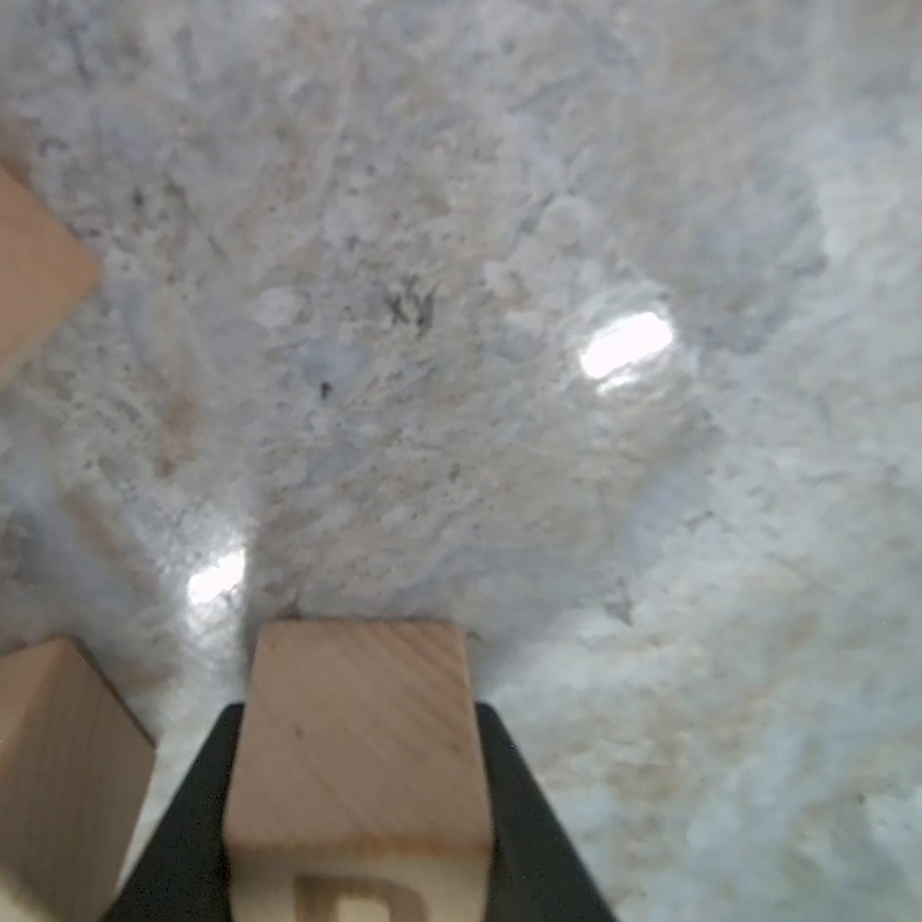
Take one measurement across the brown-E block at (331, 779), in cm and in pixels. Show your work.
Actual size ≈ 3.0 cm
Opposite edges: (231, 779), (485, 779)
Size in the image = 485 − 231 = 254 px
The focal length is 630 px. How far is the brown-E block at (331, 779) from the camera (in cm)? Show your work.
Depth = focal length × actual size ÷ size in the image = 630 × 3.0 ÷ 254 = 7.4 cm
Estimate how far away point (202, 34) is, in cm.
6.2
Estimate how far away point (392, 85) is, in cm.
6.4
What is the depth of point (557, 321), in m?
0.075
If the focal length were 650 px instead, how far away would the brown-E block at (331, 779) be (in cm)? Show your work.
Depth = focal length × actual size ÷ size in the image = 650 × 3.0 ÷ 254 = 7.7 cm
